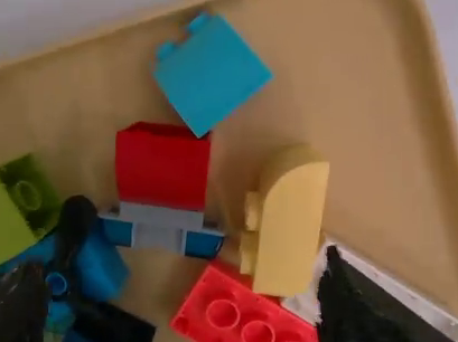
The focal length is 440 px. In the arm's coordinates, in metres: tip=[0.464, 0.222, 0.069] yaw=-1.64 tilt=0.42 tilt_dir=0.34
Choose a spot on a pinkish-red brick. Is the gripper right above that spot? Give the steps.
Pinkish-red brick: pixel (253, 328)
Where the gripper would land: (217, 192)
Gap right in the picture ≈ 0.015 m
Gap up in the picture ≈ -0.053 m
Picture right, in the arm's axes = (cos(yaw), sin(yaw)) = (cos(-1.64), sin(-1.64)) = (-0.069, -0.998)
Picture up, in the arm's axes = (-sin(yaw), cos(yaw)) = (0.998, -0.069)
Move = gap right * picture right + gap up * picture up = 0.015 * (-0.069, -0.998) + (-0.053) * (0.998, -0.069) = (-0.054, -0.011) m
New position = tip + move = (0.464, 0.222) + (-0.054, -0.011) = (0.410, 0.211) m
Distance to move = sqrt((-0.054)^2 + (-0.011)^2) = 0.055 m
Lined up (within 0.02 m)? 0.055 >= 0.02, so no
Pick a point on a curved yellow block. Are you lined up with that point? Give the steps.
Curved yellow block: pixel (292, 221)
Where the gripper would land: (217, 192)
Gap right in the picture ≈ 0.027 m
Gap up in the picture ≈ -0.002 m
Picture right, in the arm's axes = (cos(yaw), sin(yaw)) = (cos(-1.64), sin(-1.64)) = (-0.069, -0.998)
Picture up, in the arm's axes = (-sin(yaw), cos(yaw)) = (0.998, -0.069)
Move = gap right * picture right + gap up * picture up = 0.027 * (-0.069, -0.998) + (-0.002) * (0.998, -0.069) = (-0.004, -0.027) m
New position = tip + move = (0.464, 0.222) + (-0.004, -0.027) = (0.460, 0.195) m
Distance to move = sqrt((-0.004)^2 + (-0.027)^2) = 0.027 m
Lined up (within 0.02 m)? 0.027 >= 0.02, so no
